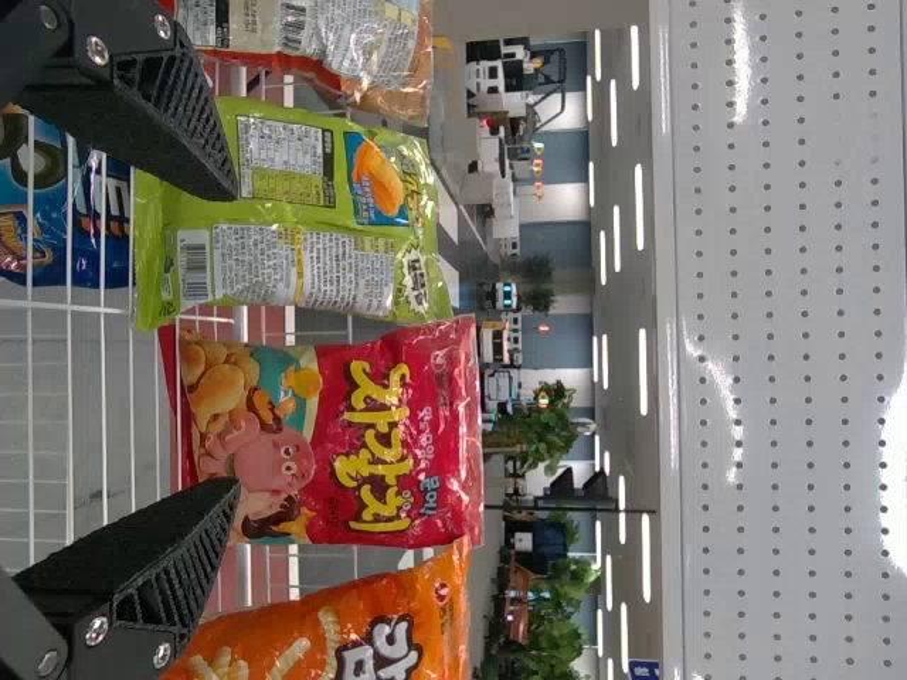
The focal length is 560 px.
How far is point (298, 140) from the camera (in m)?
0.379
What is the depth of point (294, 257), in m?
0.370
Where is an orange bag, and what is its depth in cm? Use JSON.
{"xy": [389, 626], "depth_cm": 38.4}
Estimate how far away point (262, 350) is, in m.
0.397
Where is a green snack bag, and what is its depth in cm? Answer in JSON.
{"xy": [329, 227], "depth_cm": 38.7}
